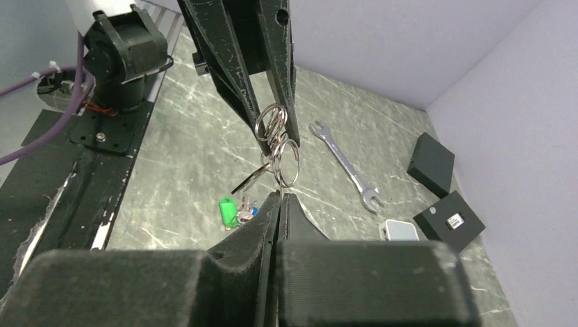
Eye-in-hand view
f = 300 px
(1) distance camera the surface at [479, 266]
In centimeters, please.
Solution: 60.0 centimeters
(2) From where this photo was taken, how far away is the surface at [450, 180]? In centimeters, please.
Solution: 68.5 centimeters
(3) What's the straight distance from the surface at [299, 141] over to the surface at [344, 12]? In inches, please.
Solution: 22.4 inches
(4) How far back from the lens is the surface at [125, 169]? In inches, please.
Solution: 16.5 inches
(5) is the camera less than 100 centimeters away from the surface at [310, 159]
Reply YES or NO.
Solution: YES
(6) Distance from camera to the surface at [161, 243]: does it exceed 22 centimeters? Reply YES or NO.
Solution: YES
